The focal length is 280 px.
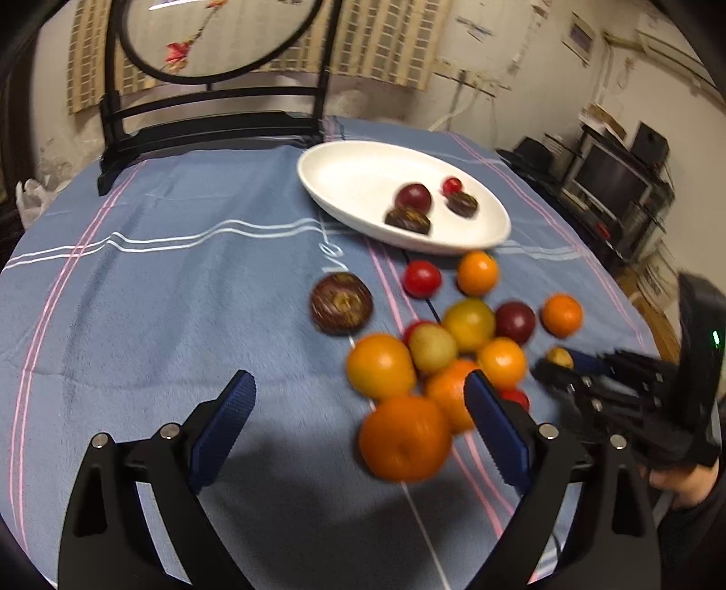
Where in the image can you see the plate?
(318, 182)

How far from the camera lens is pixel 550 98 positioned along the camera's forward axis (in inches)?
35.90

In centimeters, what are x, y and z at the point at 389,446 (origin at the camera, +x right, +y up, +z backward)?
(1.3, -6.3, -10.8)

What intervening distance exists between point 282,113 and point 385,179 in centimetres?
19.2

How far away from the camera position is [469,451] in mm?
141

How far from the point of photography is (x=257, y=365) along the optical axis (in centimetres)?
15.5

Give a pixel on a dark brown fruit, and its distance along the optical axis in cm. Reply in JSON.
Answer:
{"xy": [341, 304], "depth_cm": 17.5}

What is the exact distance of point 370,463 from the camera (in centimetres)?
11.2

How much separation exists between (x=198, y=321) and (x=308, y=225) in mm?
135

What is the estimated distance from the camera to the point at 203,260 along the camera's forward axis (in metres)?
0.20

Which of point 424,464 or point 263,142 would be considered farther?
point 263,142

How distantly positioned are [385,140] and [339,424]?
0.52 metres

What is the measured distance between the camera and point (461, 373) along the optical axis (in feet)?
0.46

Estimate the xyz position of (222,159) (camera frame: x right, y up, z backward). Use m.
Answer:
(-0.196, 0.201, -0.330)

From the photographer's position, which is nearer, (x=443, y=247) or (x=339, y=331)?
(x=339, y=331)

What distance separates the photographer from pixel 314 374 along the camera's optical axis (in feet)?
0.52

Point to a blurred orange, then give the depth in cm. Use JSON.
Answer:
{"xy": [404, 436], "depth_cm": 10.7}

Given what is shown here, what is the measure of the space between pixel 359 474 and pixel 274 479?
0.144ft

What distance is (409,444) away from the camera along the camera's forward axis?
105 millimetres

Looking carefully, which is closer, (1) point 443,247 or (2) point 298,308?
(2) point 298,308
